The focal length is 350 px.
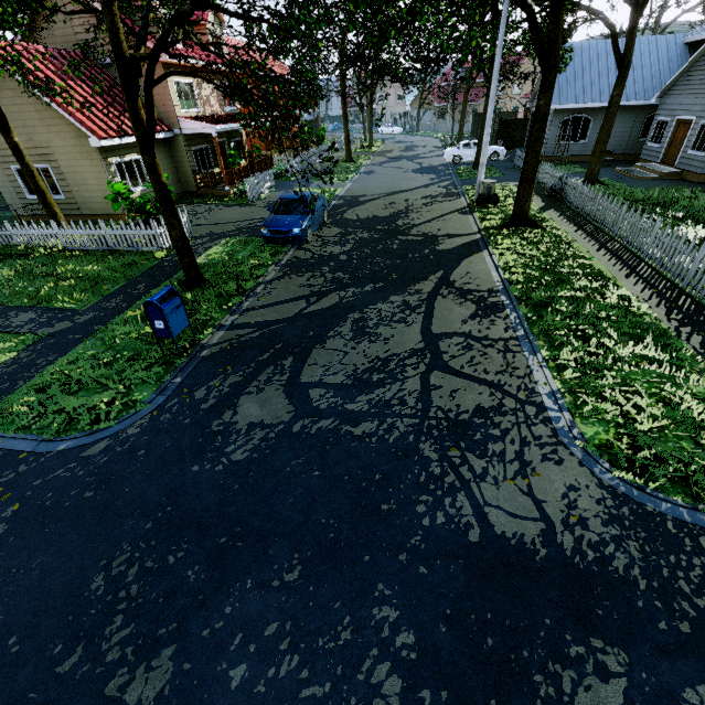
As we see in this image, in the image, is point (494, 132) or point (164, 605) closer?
point (164, 605)

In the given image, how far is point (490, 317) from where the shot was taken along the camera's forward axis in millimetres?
8260

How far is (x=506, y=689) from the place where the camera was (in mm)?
3060

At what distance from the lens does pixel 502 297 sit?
357 inches

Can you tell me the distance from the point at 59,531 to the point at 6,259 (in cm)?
1330

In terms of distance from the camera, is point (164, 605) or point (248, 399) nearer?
point (164, 605)

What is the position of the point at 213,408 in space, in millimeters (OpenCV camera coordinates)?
(-2414, 977, 6145)

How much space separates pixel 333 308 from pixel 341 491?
5223 millimetres

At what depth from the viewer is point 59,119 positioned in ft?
47.2

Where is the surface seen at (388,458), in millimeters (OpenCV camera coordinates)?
(531, 1533, 5110)

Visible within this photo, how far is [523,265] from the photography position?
10414 millimetres

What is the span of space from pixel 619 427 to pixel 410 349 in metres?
3.67

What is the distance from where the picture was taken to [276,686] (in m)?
3.15

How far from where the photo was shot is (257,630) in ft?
11.5

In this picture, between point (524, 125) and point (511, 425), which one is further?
point (524, 125)

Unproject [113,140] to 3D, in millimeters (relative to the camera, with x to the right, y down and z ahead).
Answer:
(-10093, -8943, 14932)

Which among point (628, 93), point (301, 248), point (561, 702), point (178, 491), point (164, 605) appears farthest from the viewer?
point (628, 93)

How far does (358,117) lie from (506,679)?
292ft

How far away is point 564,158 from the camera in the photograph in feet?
80.0

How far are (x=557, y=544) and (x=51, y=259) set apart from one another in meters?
16.4

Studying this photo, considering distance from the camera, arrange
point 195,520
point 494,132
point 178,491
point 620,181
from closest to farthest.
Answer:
point 195,520 → point 178,491 → point 620,181 → point 494,132

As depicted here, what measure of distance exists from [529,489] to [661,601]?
151cm

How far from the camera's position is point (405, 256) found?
11.8 meters
